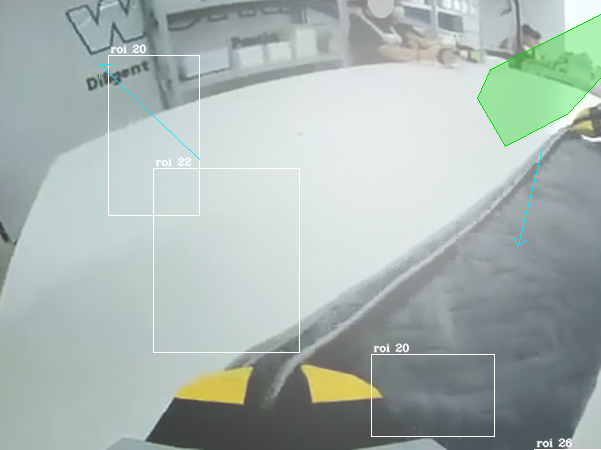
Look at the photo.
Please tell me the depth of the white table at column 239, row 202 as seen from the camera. around 13.0 in
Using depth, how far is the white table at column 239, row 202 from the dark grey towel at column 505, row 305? around 10.6 in
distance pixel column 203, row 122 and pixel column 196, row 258 around 19.1 in
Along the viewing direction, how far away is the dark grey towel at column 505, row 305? around 6.9 in
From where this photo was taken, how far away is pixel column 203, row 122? around 25.5 in
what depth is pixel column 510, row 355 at around 5.6 in
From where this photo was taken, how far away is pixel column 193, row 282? around 9.3 in
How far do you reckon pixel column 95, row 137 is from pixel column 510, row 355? around 102.8 in
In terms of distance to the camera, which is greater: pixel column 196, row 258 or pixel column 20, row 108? pixel column 20, row 108
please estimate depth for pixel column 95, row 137 around 77.6 in
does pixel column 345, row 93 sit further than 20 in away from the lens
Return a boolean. true
